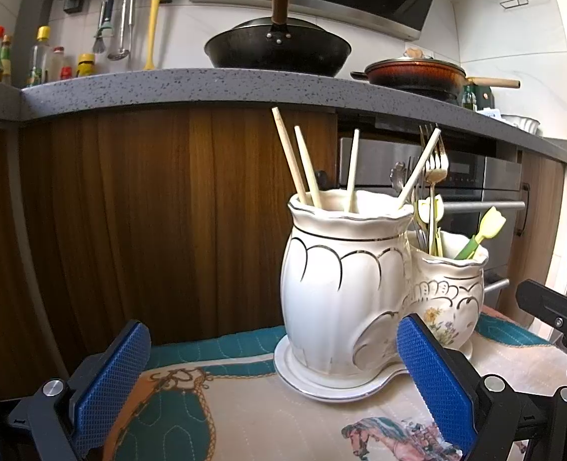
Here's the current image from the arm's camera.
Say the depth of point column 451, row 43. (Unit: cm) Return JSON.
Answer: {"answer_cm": 113}
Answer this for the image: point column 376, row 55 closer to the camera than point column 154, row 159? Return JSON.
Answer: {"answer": false}
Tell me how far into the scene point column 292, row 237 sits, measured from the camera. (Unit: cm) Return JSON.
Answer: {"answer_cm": 20}
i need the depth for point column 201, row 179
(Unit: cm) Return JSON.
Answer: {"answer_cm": 39}
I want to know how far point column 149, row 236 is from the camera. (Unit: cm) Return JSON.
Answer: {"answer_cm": 39}
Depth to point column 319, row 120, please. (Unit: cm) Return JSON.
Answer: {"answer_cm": 43}
